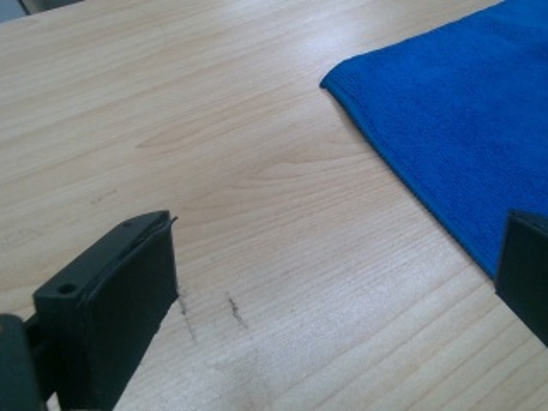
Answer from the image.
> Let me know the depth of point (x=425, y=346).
15.7 cm
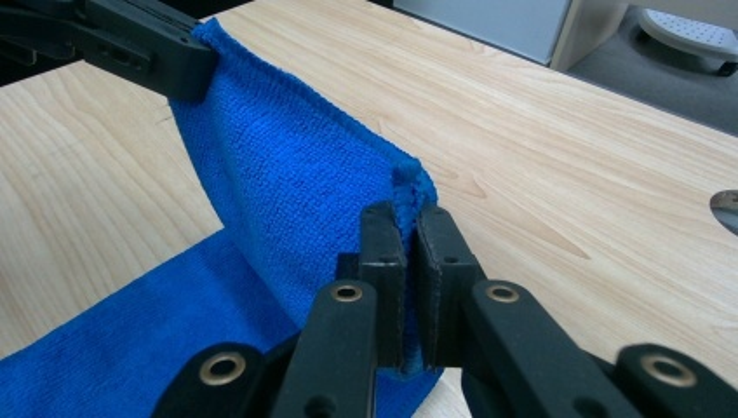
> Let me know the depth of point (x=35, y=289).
21.7 cm
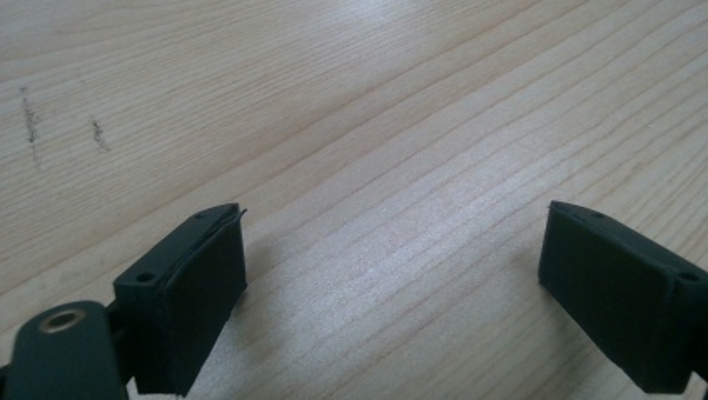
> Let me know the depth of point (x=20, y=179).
12.0 cm
